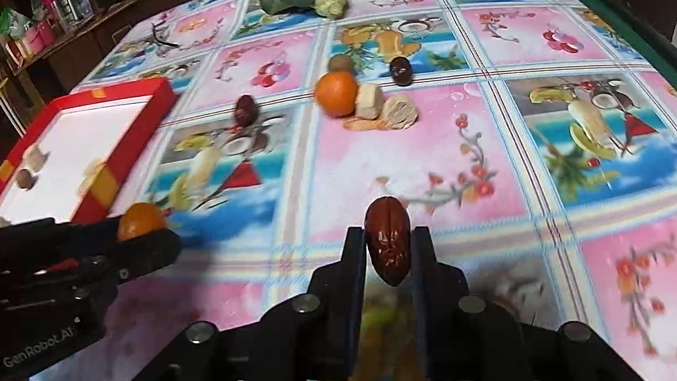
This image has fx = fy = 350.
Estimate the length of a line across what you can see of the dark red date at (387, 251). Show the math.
True size: about 3.1 cm
Edges: (387, 196), (387, 284)
Apparent size = 284 - 196 = 88 px
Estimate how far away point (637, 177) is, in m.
0.170
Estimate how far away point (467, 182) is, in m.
0.188
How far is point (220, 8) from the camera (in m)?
0.451
